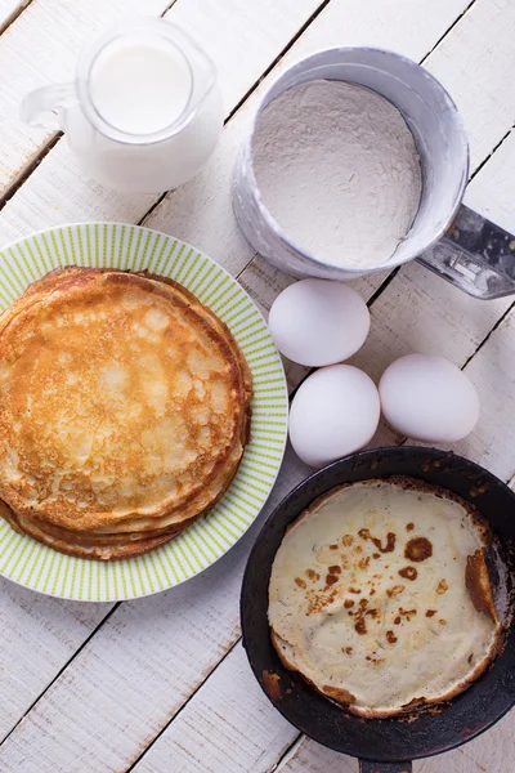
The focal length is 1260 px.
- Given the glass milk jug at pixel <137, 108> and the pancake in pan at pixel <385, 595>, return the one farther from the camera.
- The pancake in pan
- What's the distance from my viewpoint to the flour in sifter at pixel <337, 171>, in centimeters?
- 65.4cm
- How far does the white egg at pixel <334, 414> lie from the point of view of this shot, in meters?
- 0.659m
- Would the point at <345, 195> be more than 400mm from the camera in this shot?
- Yes
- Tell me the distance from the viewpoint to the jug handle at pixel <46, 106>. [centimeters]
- 60.2cm
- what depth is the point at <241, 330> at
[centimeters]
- 68.9cm
